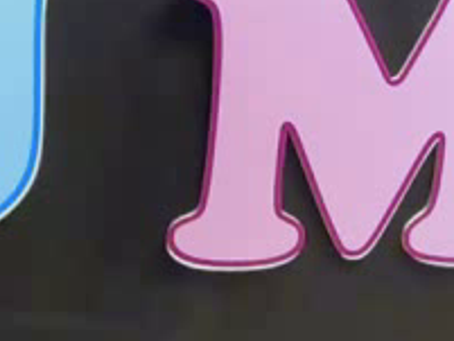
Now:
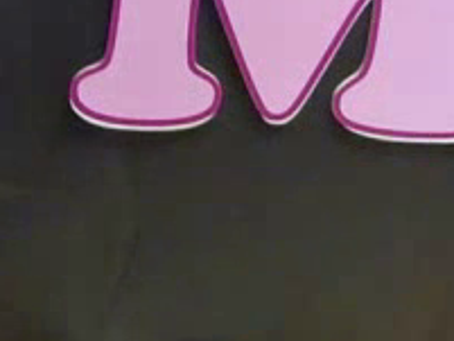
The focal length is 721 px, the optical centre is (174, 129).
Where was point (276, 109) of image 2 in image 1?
[353, 246]
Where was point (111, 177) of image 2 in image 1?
[201, 310]
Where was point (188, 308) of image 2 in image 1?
out of view
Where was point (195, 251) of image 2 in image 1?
out of view
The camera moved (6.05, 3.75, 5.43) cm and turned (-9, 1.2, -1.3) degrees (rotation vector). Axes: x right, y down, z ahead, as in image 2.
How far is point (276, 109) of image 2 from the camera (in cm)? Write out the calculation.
Match in image 1: (353, 246)
Lens distortion: too large to triangulate
Depth ≈ 56.9 cm
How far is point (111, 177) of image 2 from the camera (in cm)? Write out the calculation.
Match in image 1: (201, 310)
Lens distortion: too large to triangulate
Depth ≈ 59.1 cm
